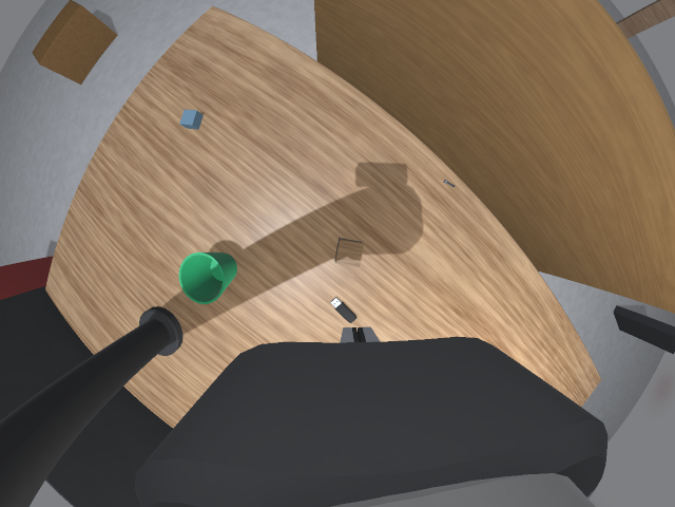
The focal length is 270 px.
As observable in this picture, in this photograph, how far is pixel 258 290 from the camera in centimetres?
40.5

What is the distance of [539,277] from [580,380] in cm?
41.6

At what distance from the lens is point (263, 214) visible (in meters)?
0.39

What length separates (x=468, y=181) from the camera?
0.98 metres

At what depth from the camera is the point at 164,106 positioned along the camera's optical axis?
35.9 centimetres

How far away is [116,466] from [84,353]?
268 millimetres

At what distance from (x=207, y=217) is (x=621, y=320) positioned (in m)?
2.67

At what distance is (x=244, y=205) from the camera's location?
388 millimetres

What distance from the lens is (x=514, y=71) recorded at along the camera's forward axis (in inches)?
15.18

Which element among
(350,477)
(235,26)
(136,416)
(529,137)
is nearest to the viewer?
(350,477)

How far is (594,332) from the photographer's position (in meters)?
1.32

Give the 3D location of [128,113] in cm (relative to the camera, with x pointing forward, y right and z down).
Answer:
(35.5, -39.5, -26.4)

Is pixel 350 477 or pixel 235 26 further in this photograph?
pixel 235 26

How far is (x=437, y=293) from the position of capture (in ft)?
1.37

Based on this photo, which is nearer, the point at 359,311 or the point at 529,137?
the point at 359,311

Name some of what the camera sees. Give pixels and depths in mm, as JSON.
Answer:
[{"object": "cube", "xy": [349, 252], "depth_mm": 369}, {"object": "cup", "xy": [207, 276], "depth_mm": 380}, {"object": "USB stick", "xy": [344, 311], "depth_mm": 404}, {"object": "block", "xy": [191, 119], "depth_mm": 342}]

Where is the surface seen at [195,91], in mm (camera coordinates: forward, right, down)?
(359, -241, -275)

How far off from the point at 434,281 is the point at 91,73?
2232mm
